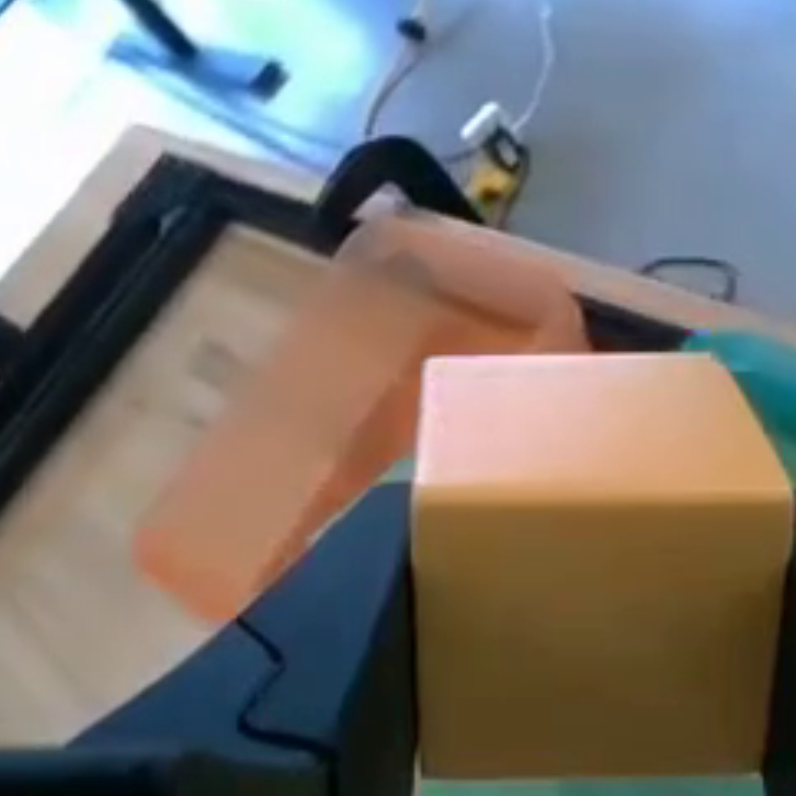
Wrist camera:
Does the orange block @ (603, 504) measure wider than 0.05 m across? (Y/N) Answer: N
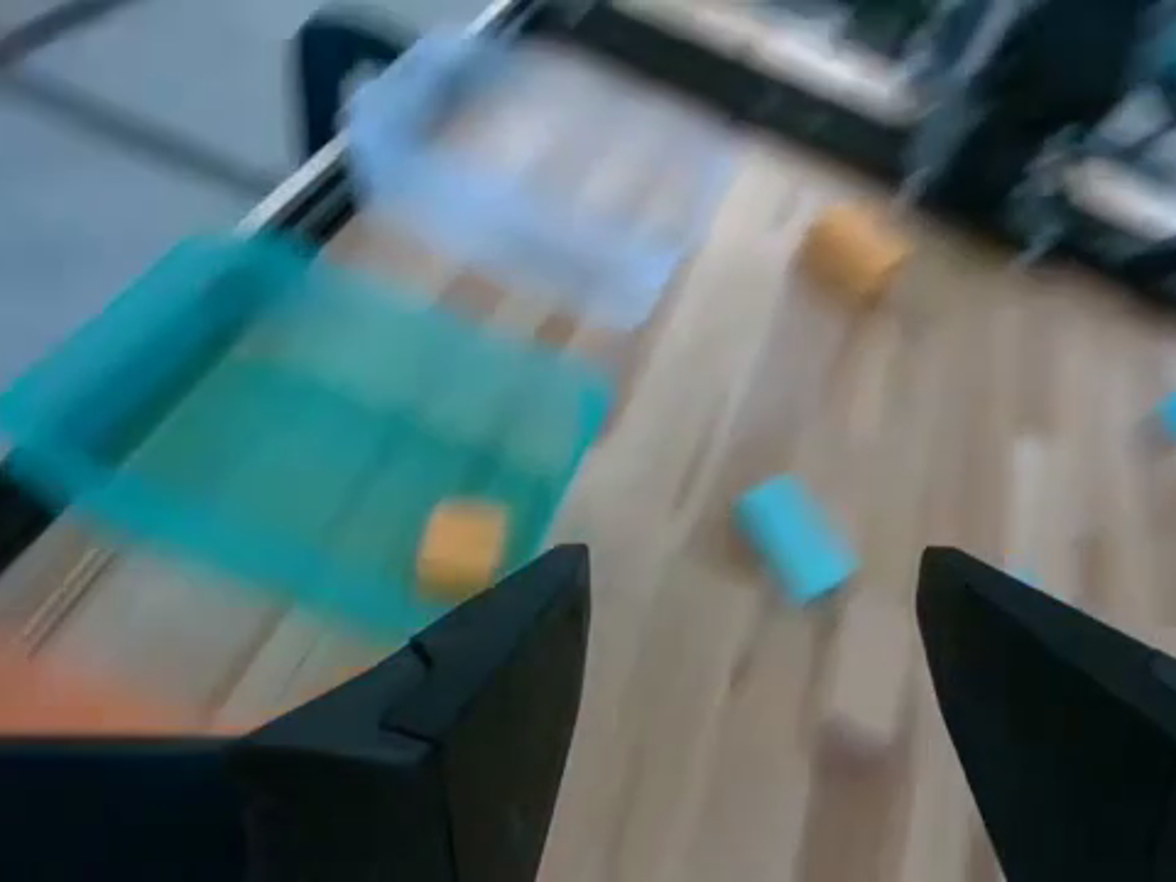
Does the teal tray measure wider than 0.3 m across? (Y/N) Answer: N
